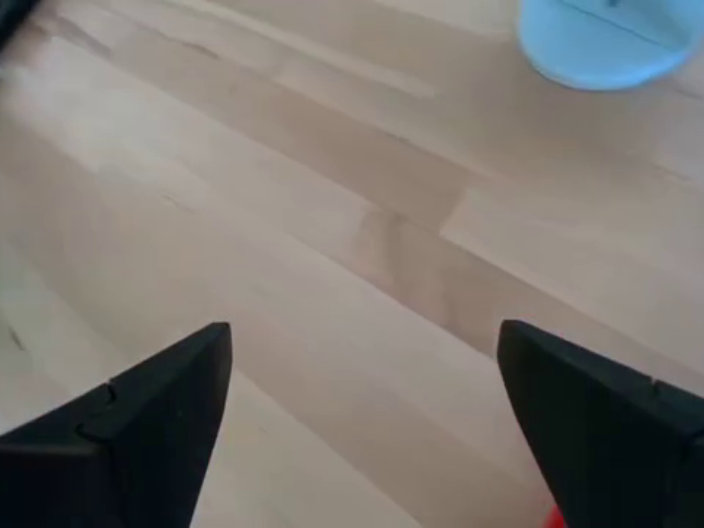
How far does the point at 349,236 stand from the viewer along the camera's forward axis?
31.2 cm

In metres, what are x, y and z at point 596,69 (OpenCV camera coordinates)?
(0.147, -0.117, 0.292)

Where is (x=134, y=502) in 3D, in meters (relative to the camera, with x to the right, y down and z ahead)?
(-0.030, 0.032, 0.063)

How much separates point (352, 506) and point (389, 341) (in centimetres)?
9.3

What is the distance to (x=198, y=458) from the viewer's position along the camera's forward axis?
0.09 metres

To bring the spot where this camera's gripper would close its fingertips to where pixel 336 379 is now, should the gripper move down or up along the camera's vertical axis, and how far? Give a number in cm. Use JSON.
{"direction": "down", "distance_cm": 5.1}

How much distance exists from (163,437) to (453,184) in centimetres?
26.2

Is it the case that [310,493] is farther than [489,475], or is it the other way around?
[310,493]

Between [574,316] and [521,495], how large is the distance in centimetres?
9.6

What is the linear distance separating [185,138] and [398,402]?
0.874 feet

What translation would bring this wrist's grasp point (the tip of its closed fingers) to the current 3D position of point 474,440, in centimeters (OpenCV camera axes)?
(5.9, 7.5, 14.5)

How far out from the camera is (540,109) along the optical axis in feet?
0.99

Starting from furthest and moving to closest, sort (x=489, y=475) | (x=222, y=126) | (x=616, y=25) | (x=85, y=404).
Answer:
(x=222, y=126) → (x=616, y=25) → (x=489, y=475) → (x=85, y=404)

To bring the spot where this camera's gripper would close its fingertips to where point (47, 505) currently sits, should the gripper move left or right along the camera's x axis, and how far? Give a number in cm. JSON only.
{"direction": "left", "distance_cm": 3.5}

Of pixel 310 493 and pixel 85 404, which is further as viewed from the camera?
pixel 310 493

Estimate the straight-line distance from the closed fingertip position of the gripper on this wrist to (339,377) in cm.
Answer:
18.3

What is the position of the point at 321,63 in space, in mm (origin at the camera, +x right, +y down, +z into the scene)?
(-23, -154, 365)

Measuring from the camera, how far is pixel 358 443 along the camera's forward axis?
270 millimetres

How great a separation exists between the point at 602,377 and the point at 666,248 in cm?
22.1

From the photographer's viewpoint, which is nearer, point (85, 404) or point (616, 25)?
point (85, 404)

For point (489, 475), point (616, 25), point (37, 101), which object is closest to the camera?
point (489, 475)

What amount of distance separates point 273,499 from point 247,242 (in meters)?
0.17

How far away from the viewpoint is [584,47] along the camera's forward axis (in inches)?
11.74

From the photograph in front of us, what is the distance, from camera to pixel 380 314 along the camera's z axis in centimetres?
29.0

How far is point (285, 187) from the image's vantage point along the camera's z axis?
1.112 ft

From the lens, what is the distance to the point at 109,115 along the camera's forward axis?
1.369ft

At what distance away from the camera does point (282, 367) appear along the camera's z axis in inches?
11.70
